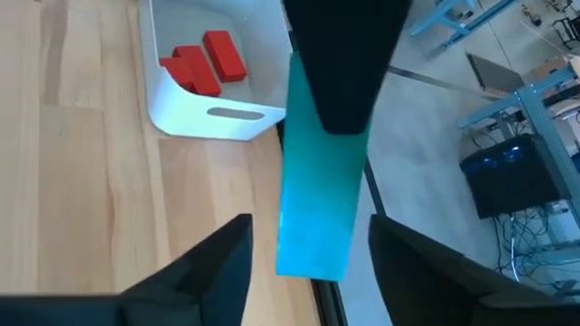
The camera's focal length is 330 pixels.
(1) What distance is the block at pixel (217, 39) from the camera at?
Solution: 15.0 in
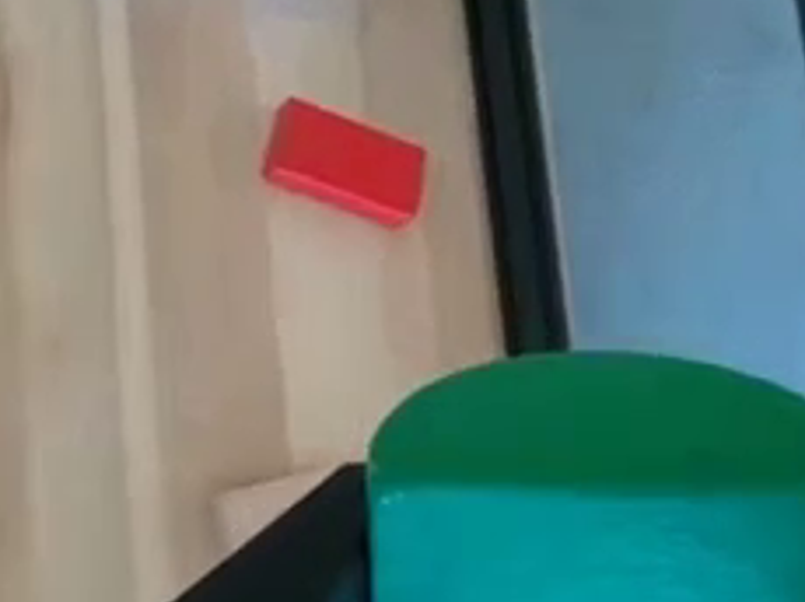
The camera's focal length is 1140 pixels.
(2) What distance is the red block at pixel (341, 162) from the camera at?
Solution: 17.2 in
